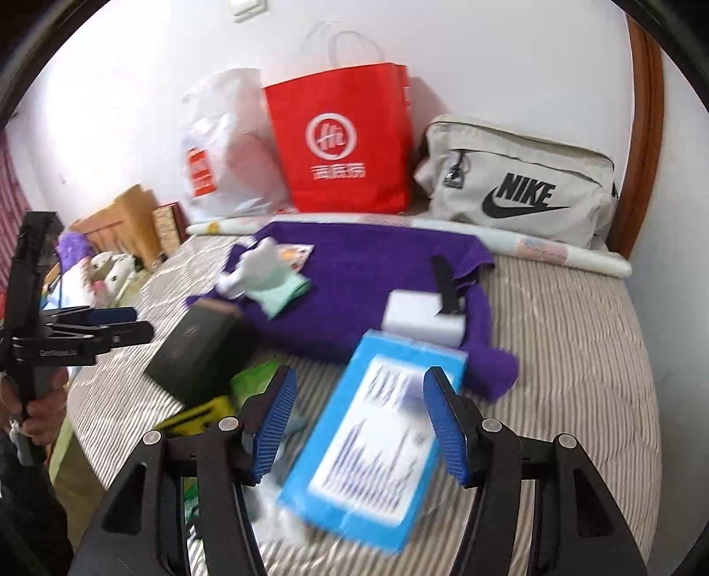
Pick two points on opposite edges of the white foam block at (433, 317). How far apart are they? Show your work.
Physical span: about 8.2 cm
Edges: (386, 307), (465, 325)
Span in pixels = sqrt((465 - 386)^2 + (325 - 307)^2) = 81 px
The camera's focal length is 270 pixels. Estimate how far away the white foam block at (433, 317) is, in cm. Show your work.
Distance = focal length * physical span / span in pixels = 270 * 8.2 / 81 = 27.3 cm
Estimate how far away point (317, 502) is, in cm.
13.7
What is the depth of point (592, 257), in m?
0.30
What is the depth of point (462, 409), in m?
0.09
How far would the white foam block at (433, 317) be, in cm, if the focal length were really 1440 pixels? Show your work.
Distance = focal length * physical span / span in pixels = 1440 * 8.2 / 81 = 145.8 cm
